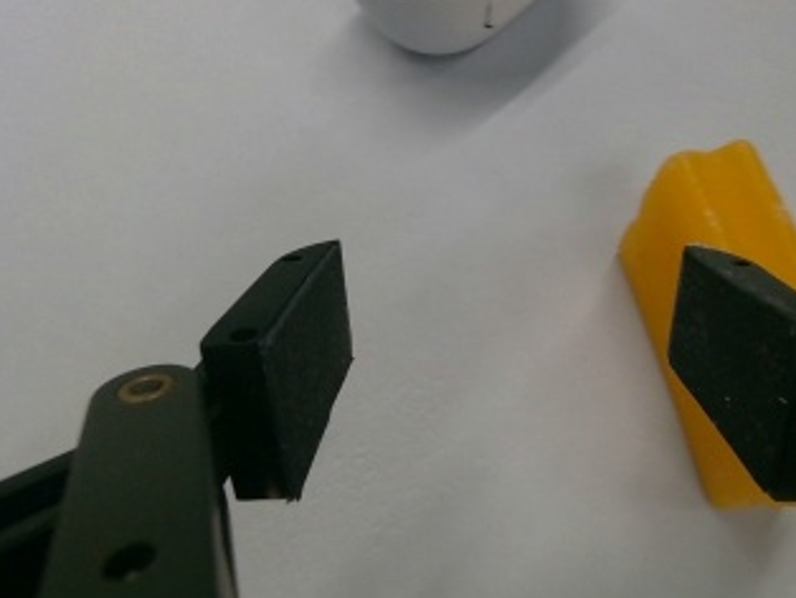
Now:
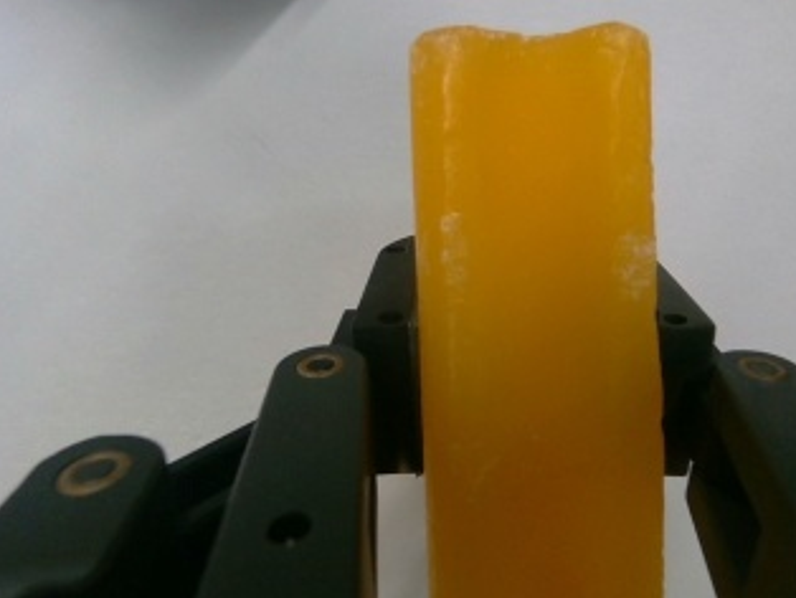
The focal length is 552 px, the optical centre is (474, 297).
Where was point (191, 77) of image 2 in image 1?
[450, 127]
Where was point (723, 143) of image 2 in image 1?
out of view
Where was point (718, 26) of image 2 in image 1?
out of view
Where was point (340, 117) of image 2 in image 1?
[551, 160]
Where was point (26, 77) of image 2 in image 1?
[341, 118]
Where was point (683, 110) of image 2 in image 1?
[794, 175]
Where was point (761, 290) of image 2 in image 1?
out of view
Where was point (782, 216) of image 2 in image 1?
out of view
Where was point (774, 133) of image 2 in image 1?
out of view
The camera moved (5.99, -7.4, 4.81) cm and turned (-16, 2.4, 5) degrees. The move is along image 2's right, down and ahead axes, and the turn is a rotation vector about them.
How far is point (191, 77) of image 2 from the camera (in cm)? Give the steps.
In image 1: (450, 127)
Lens distortion: small
Corrected for the turn = (450, 127) rotated by (16, -2.4, -5) degrees = (397, -59)
Shift in x = 397 - 191 = 206 px
Pixels from centre = 397 - 474 = -77 px
Depth = (focal length × move right - pixels from centre × move ahead) / shift = (552 × 5.99 - (-77) × 4.81) / 206 = (3306.48 - (-370.37)) / 206 = 3676.85 / 206 = 17.8 cm
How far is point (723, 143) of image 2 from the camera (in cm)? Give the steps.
In image 1: out of view, so can't triangulate
Depth ≈ 18.3 cm
